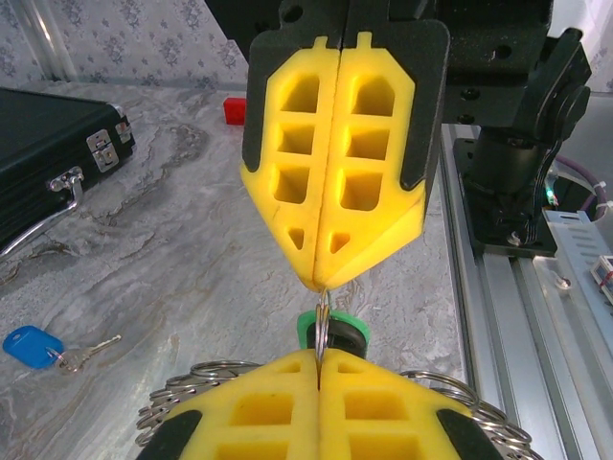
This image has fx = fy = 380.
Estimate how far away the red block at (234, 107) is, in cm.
49.7
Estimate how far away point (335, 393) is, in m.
0.069
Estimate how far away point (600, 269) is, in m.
0.293
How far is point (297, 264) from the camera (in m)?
0.100
